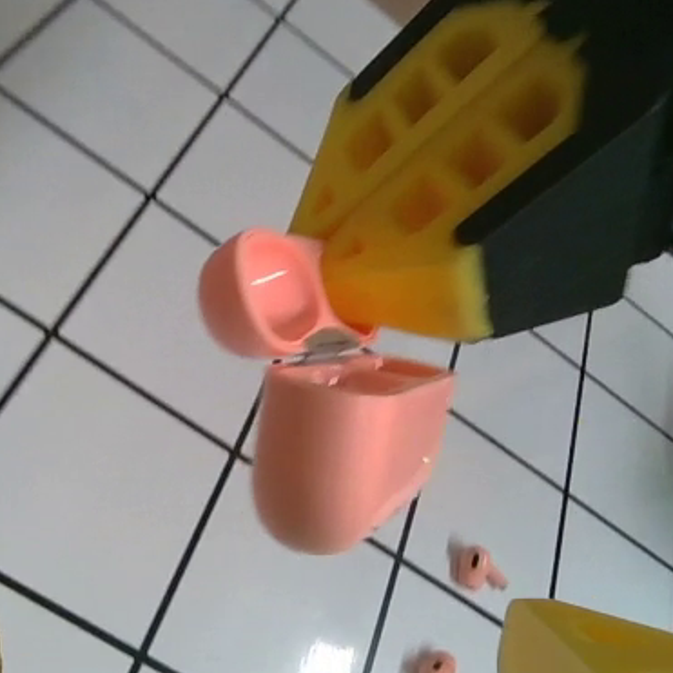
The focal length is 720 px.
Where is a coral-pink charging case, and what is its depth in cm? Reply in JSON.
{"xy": [349, 429], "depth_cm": 10.5}
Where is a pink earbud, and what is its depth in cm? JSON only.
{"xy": [434, 666], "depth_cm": 33.5}
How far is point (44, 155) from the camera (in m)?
0.35
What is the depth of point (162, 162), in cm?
38.7
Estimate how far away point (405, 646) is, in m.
0.34
